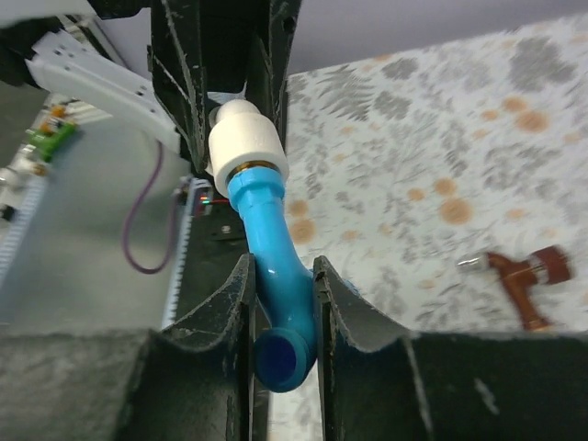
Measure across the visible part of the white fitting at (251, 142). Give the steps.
Real size ≈ 3.6 cm
Edge pixels: (209, 154), (277, 135)
Size in the image = sqrt((277 - 209)^2 + (154 - 135)^2) = 71 px
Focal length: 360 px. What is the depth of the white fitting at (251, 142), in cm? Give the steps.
Distance = focal length * real size / size in the image = 360 * 3.6 / 71 = 18.3 cm
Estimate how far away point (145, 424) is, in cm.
3.7
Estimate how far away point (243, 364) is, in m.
0.09
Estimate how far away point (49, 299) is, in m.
0.56
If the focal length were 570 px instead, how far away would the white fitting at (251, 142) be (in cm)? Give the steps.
Distance = focal length * real size / size in the image = 570 * 3.6 / 71 = 28.9 cm
